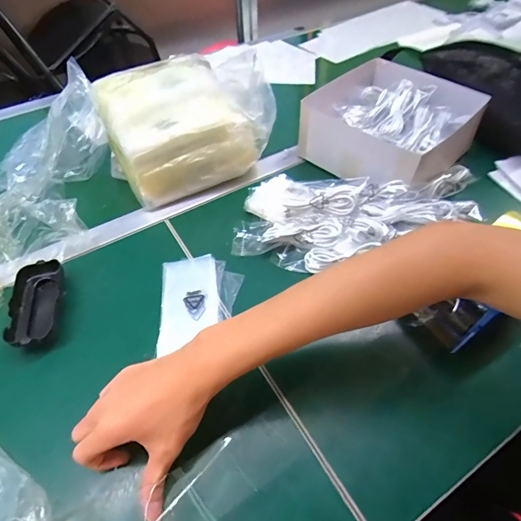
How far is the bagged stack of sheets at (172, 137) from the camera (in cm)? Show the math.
Edge pixels: (110, 149), (272, 90)
Physical size ≈ 27.2 cm
Size in pixels = √((272 - 110)² + (149 - 90)²) = 172 px
Focal length ≈ 370 px
Depth = focal length · physical size / size in pixels = 370 · 27.2 / 172 = 58.5 cm
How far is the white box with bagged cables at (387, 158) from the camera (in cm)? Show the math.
Edge pixels: (299, 110), (486, 108)
Physical size ≈ 29.2 cm
Size in pixels = √((486 - 299)² + (110 - 108)²) = 187 px
Depth = focal length · physical size / size in pixels = 370 · 29.2 / 187 = 57.8 cm
